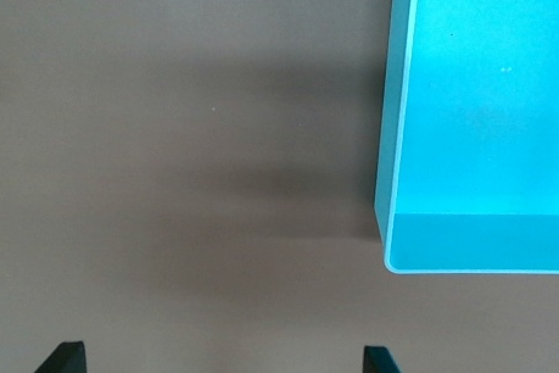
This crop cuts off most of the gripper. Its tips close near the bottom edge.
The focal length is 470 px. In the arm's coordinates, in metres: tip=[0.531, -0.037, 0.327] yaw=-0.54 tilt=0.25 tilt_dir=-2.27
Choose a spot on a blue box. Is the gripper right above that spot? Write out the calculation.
Blue box: at (513, 154)
Going straight down, the gripper lands at: (258, 127)
Offset right in the image ~ 0.259 m
Offset up in the image ~ -0.028 m
Image right, in the arm's axes = (cos(yaw), sin(yaw)) = (cos(-0.54), sin(-0.54)) = (0.858, -0.514)
Image up, in the arm's axes = (-sin(yaw), cos(yaw)) = (0.514, 0.858)
Move = offset right * image right + offset up * image up = 0.259 * (0.858, -0.514) + (-0.028) * (0.514, 0.858) = (0.208, -0.157) m
New position = tip + move = (0.531, -0.037) + (0.208, -0.157) = (0.739, -0.194) m
Distance to move = sqrt(0.208**2 + (-0.157)**2) = 0.261 m
Lined up (within 0.02 m)? 0.261 >= 0.02, so no
